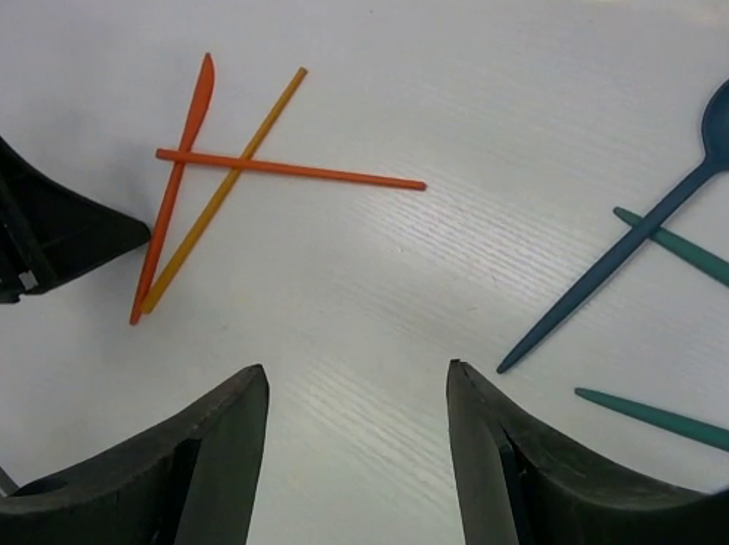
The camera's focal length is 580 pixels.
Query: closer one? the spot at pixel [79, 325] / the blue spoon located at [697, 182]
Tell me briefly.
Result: Pretty sure it's the blue spoon located at [697, 182].
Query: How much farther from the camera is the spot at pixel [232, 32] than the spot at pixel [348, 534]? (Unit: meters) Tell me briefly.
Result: The gap is 0.093 meters.
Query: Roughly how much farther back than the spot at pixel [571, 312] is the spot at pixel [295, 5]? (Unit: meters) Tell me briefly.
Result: The spot at pixel [295, 5] is farther by 0.105 meters.
